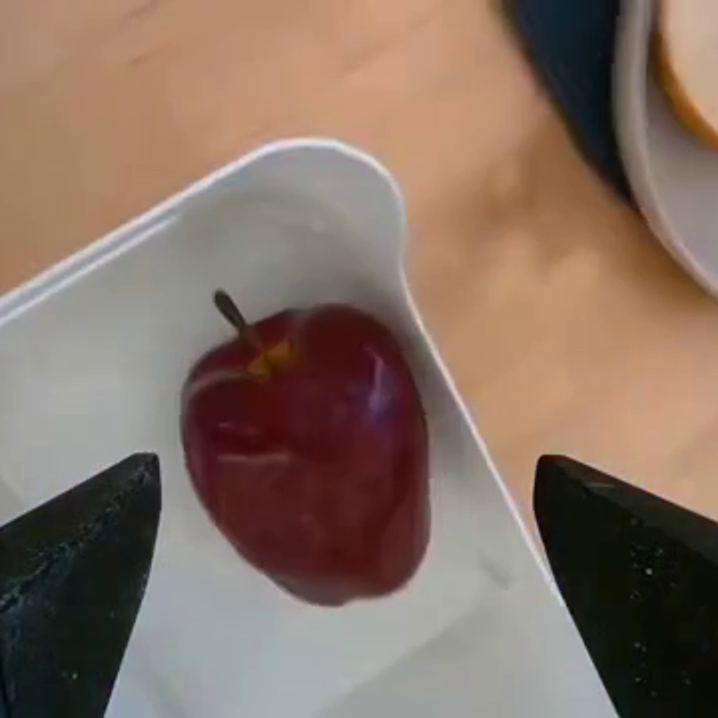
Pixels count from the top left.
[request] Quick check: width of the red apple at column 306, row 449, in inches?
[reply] 2.4 inches.
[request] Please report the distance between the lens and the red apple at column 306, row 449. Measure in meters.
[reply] 0.152 meters.
